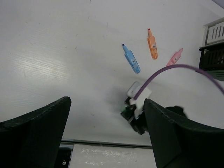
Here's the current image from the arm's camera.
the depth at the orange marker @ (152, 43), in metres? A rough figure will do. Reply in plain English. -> The orange marker @ (152, 43) appears at a camera distance of 0.50 meters.
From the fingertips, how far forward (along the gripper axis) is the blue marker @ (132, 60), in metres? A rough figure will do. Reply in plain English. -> The blue marker @ (132, 60) lies ahead of the gripper tips, along the gripper axis, by 0.28 meters.
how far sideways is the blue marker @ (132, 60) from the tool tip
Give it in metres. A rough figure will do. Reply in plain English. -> Centering the tool tip on the blue marker @ (132, 60) calls for a sideways translation of 0.07 meters to the right.
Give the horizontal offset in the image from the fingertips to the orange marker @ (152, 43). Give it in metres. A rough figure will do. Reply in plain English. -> Measured left/right from the fingertips, the orange marker @ (152, 43) sits 0.15 meters to the right.
